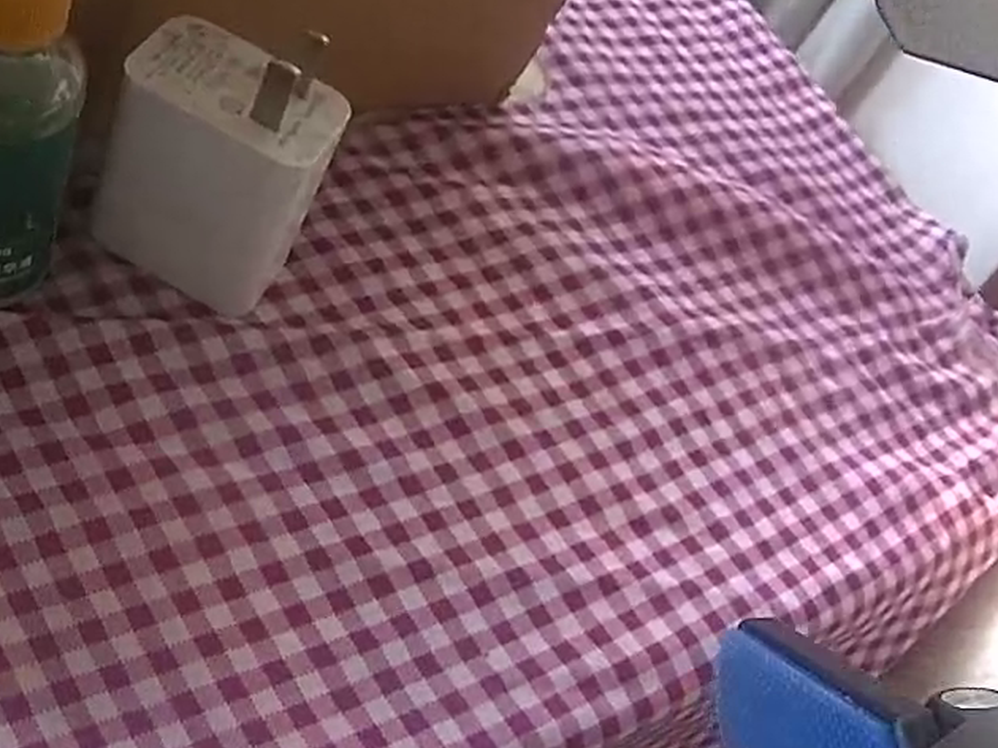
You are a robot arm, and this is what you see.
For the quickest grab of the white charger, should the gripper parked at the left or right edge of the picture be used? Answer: Left
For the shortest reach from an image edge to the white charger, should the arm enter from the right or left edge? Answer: Left
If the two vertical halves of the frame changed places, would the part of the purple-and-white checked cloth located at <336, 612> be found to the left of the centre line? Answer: No
